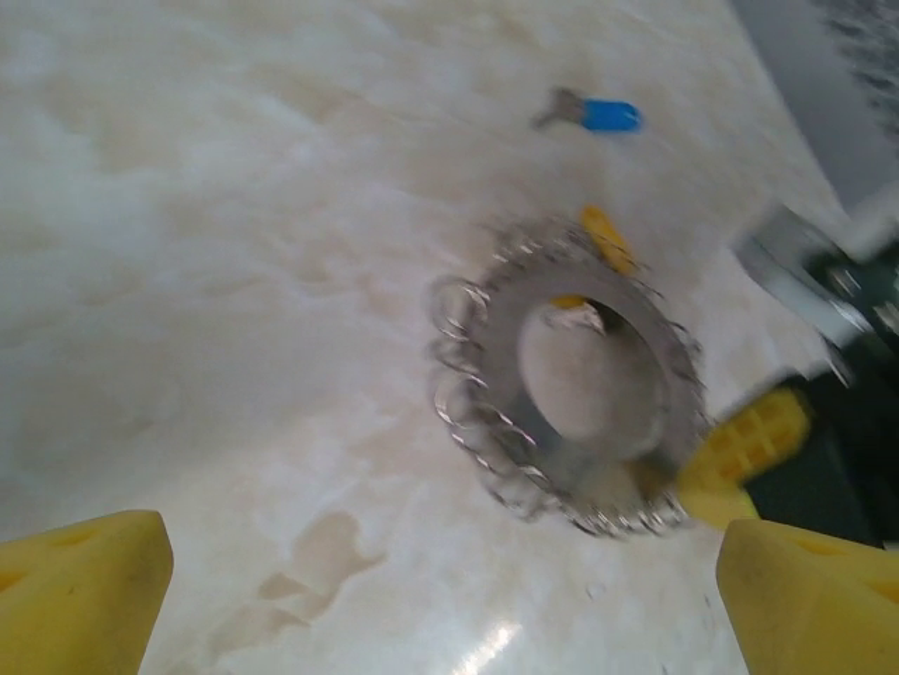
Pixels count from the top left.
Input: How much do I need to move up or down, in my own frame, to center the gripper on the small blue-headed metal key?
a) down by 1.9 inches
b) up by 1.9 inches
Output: b) up by 1.9 inches
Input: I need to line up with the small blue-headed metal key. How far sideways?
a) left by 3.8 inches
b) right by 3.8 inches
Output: b) right by 3.8 inches
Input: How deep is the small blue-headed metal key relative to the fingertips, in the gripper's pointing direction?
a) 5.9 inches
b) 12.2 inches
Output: b) 12.2 inches
